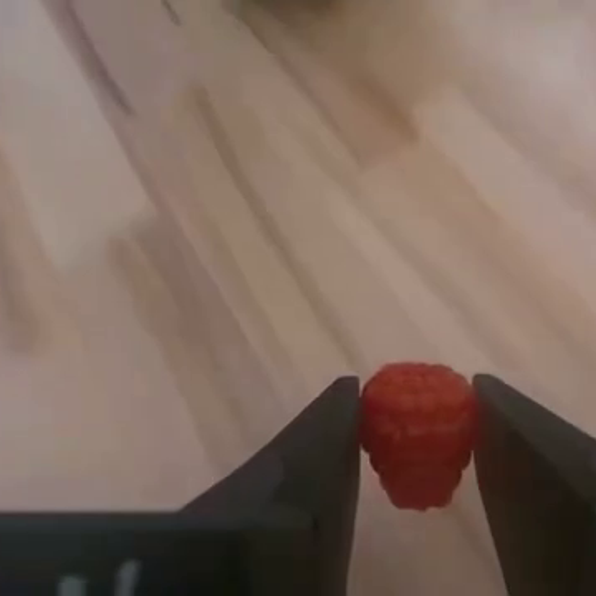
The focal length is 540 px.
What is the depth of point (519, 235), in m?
0.174
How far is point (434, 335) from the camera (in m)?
0.163
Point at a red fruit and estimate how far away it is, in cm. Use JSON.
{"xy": [418, 398], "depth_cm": 9.7}
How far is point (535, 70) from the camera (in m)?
0.203
